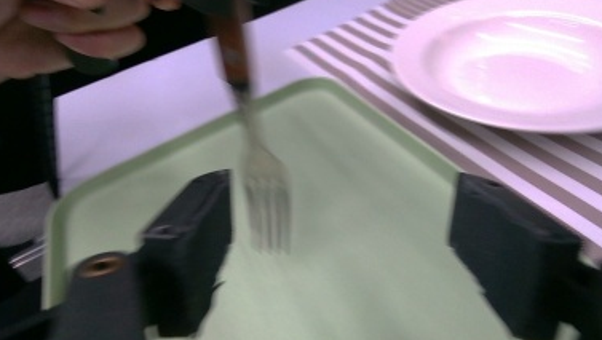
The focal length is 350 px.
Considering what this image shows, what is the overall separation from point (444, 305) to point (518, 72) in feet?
0.737

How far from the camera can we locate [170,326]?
0.073m

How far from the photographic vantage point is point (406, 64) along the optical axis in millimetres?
292

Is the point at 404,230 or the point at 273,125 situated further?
the point at 273,125

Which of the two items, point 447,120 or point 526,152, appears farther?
point 447,120

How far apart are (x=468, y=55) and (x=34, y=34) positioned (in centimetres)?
33.7

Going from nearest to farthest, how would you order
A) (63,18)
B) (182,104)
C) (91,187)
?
(63,18) < (91,187) < (182,104)

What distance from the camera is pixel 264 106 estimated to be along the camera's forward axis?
1.109 feet

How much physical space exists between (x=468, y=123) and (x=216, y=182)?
0.803 ft

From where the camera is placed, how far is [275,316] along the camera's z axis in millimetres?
195

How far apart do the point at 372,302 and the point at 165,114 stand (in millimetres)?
289

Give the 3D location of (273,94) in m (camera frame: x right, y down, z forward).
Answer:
(-0.026, -0.073, 0.339)

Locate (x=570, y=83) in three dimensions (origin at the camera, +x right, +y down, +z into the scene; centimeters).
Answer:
(21.8, -7.0, 27.3)

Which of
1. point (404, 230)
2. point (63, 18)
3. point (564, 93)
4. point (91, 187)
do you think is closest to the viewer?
point (63, 18)

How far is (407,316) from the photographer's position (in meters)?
0.181

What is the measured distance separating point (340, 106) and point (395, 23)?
17.3 centimetres

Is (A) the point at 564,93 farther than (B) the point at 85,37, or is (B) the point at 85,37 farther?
(A) the point at 564,93

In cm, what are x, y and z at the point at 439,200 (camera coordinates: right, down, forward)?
(9.1, 2.0, 22.6)

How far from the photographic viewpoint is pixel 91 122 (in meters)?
0.390

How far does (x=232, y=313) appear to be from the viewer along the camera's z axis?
0.663 ft

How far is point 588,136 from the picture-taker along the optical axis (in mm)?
243

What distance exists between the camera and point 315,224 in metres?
0.234

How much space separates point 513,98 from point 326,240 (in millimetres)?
193
